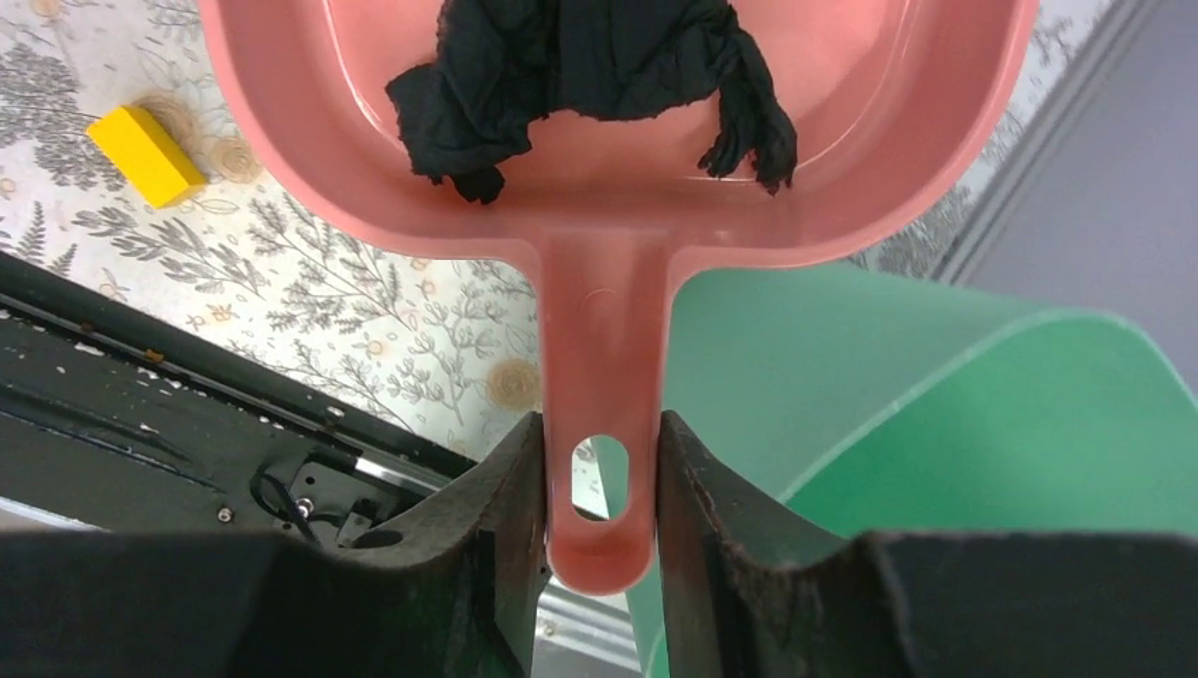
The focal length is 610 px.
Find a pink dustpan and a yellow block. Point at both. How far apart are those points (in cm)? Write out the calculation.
Pink dustpan: pixel (609, 219), depth ≈ 11.9 cm
Yellow block: pixel (126, 133), depth ≈ 32.9 cm
Difference across the image ≈ 27.7 cm
Depth difference = 32.9 − 11.9 = 21.0 cm
Straight-line distance = √(difference across the image² + depth difference²) = √(27.7² + 21.0²) = 34.8 cm
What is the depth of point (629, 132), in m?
0.129
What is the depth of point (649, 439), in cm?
13.1
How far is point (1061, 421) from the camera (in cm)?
27.9
